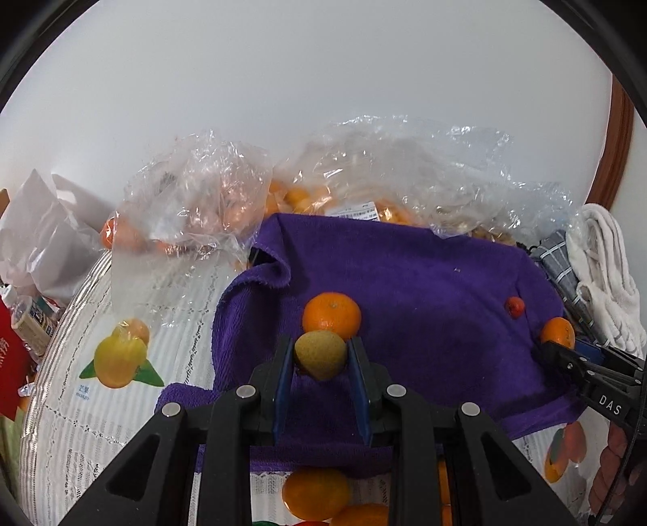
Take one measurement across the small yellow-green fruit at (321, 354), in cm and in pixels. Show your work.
Actual size ≈ 2.3 cm
Opposite edges: (321, 330), (321, 380)
Apparent size = 380 - 330 = 50 px
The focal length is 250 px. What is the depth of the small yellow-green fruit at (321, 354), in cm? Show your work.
Depth = focal length · actual size / apparent size = 250 · 2.3 / 50 = 11.5 cm
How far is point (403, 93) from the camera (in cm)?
23.9
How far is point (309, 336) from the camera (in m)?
0.112
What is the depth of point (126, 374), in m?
0.134
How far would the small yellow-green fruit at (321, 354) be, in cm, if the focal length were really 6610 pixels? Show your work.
Depth = focal length · actual size / apparent size = 6610 · 2.3 / 50 = 304.1 cm
